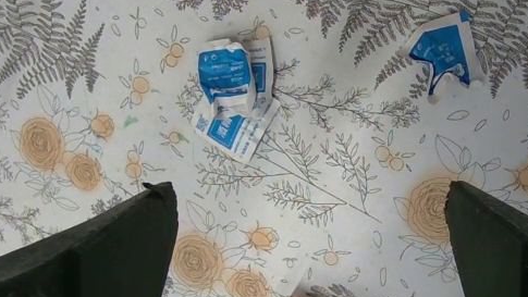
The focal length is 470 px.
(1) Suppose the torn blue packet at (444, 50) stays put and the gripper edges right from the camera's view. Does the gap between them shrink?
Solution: yes
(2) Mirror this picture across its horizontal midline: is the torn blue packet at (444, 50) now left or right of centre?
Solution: right
